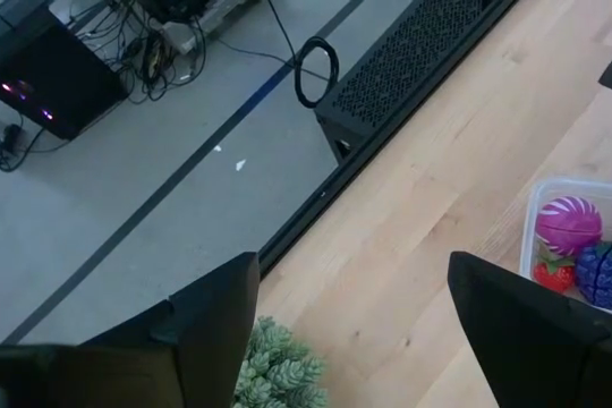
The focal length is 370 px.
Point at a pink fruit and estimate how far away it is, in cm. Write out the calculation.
Pixel: (568, 226)
Edge pixels: (554, 199), (582, 248)
Apparent size = sqrt((582 - 554)**2 + (248 - 199)**2) = 56 px
True size ~ 4.9 cm
Distance = focal length * true size / apparent size = 370 * 4.9 / 56 = 32.4 cm
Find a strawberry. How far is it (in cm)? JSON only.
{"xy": [553, 272], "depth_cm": 32.4}
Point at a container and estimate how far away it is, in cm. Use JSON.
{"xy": [598, 193], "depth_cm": 33.2}
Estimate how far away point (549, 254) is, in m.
0.339
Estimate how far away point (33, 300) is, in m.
1.668
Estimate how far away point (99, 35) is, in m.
2.253
